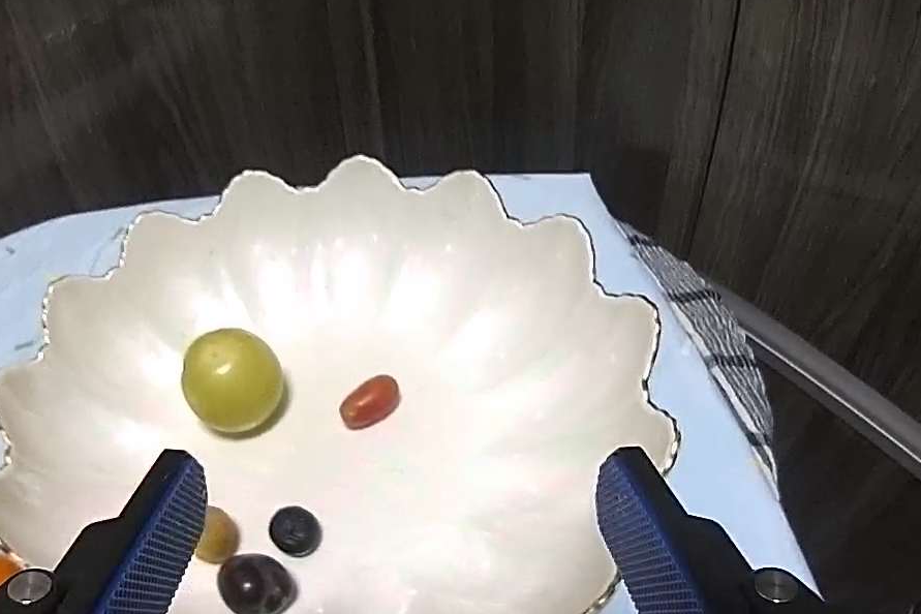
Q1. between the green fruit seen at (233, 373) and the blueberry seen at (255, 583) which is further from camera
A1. green fruit

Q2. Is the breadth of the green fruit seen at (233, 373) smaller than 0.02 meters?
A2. Nope.

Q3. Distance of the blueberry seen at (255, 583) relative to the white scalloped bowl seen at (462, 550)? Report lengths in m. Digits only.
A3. 0.083

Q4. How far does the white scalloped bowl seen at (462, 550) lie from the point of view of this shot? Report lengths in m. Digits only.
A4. 0.239

